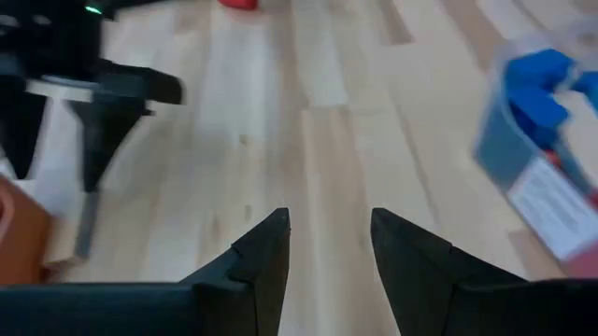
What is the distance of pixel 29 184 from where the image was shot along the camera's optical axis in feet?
0.957

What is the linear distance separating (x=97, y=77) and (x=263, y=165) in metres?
0.135

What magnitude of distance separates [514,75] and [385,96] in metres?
0.113

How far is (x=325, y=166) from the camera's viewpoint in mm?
255

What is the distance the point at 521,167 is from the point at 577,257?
0.191ft

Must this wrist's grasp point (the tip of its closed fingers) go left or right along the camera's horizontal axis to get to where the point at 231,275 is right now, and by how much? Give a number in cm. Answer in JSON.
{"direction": "left", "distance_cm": 2.4}

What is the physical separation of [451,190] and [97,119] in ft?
0.871

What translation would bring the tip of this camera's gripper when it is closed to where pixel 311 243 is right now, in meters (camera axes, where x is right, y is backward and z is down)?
(-0.003, -0.110, 0.033)

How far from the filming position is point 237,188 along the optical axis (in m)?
0.255

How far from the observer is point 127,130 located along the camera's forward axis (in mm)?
245

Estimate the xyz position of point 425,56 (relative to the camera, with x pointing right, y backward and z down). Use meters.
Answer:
(0.130, -0.317, -0.121)

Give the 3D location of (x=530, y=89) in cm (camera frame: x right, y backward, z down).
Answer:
(14.1, -18.4, -5.0)

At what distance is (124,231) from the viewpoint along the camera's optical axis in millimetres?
247

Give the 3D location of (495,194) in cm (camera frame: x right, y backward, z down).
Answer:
(14.2, -22.0, 1.7)

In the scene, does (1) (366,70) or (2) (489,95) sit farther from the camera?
(1) (366,70)

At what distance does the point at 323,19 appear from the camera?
383 millimetres

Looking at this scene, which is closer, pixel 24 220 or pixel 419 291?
pixel 419 291

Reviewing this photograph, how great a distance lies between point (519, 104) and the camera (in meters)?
0.180

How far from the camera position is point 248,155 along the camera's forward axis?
0.274 meters

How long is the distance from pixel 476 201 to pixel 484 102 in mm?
105

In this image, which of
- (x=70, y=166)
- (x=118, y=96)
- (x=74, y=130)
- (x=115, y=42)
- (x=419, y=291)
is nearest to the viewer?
(x=419, y=291)

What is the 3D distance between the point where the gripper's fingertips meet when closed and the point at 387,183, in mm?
141

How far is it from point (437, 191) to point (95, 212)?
284 mm

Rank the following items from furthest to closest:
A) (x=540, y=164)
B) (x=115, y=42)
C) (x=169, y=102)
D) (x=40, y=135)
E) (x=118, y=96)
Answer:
(x=115, y=42), (x=40, y=135), (x=169, y=102), (x=118, y=96), (x=540, y=164)

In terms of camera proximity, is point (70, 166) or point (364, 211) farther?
point (70, 166)

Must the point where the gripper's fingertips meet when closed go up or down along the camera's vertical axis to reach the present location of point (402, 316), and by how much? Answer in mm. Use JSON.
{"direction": "down", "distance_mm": 21}

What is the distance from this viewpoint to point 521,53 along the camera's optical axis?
0.982 feet
